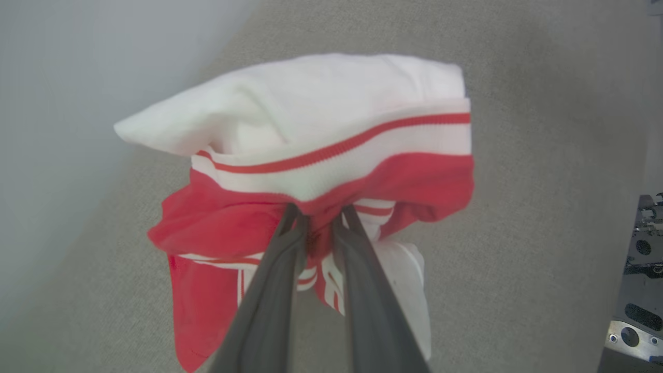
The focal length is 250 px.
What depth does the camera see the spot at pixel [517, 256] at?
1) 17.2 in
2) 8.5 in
2
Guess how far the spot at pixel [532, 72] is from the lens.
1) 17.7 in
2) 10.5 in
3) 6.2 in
2
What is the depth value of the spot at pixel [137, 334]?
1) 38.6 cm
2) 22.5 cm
2
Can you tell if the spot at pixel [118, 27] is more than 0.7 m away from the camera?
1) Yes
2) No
2
